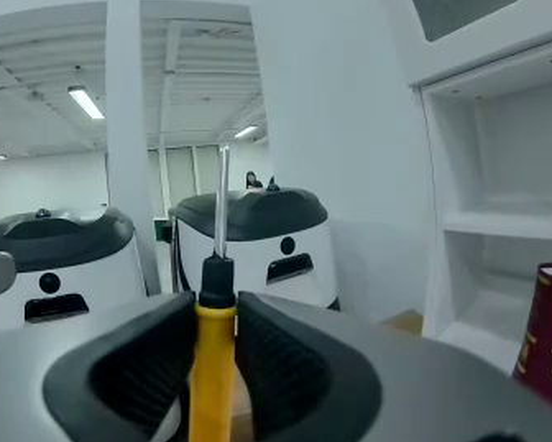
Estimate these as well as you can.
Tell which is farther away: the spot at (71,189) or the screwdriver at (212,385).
The spot at (71,189).
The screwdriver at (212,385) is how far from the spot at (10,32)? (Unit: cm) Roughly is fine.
~233 cm.
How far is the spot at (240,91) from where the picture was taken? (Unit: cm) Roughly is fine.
~359 cm.
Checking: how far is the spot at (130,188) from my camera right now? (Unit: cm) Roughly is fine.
~121 cm.
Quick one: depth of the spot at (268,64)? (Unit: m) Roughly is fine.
~1.38 m.
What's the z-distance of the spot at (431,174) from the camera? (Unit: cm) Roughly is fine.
~45 cm.
